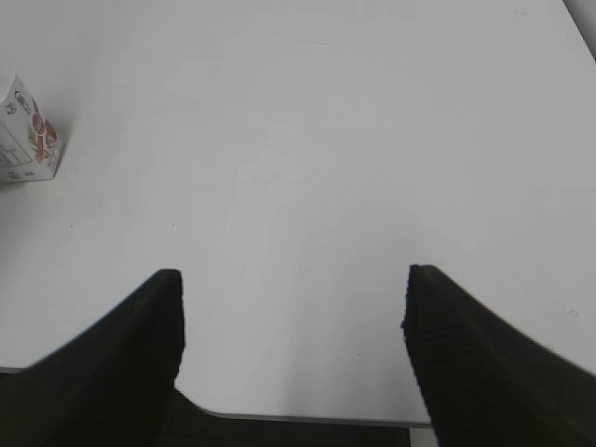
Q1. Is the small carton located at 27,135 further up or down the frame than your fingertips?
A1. The small carton located at 27,135 is further up in the frame.

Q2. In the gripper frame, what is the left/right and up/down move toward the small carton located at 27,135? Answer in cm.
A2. Go 22.1 cm to the left and 3.3 cm down.

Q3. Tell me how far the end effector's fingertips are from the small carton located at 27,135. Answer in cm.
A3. That's about 36.3 cm.

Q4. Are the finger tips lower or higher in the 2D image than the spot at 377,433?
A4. The finger tips are higher in the 2D image.

